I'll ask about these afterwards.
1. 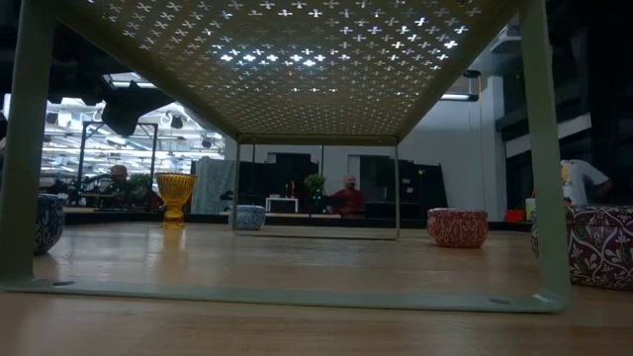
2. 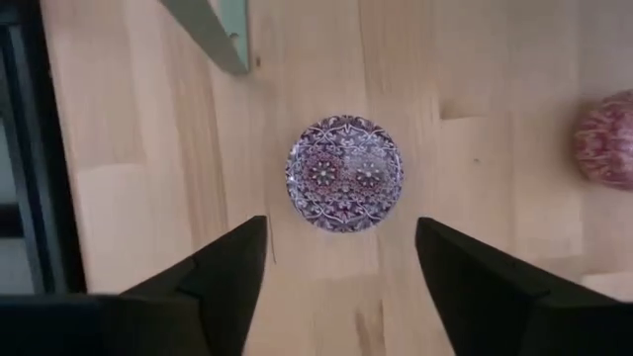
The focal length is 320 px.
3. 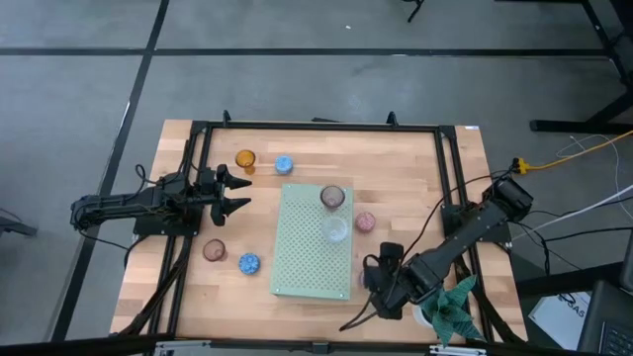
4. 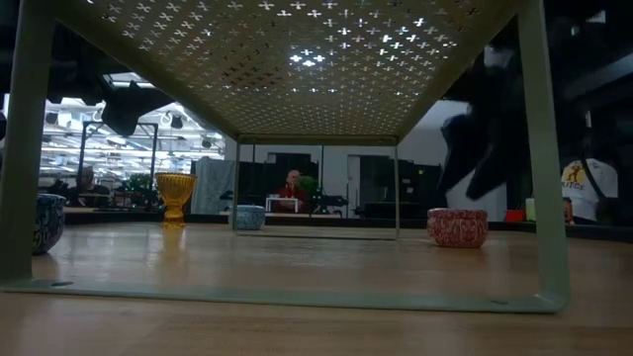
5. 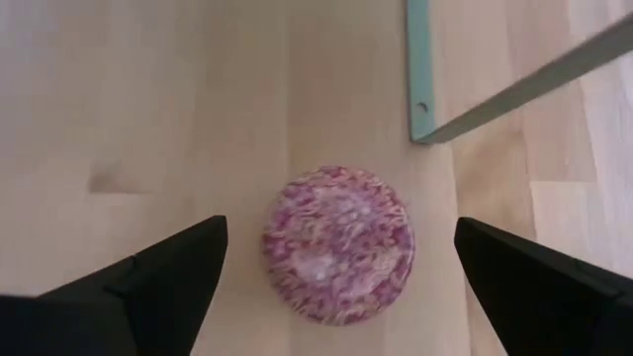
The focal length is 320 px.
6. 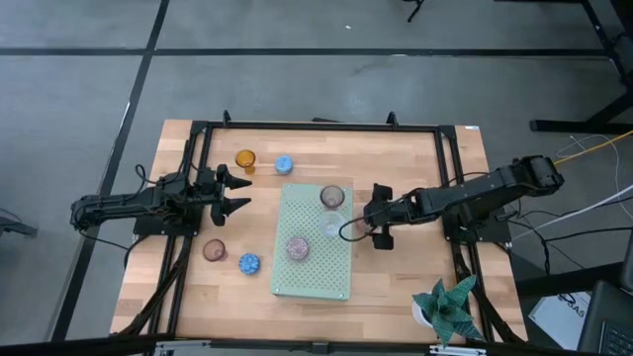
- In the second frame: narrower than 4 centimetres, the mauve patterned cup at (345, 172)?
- No
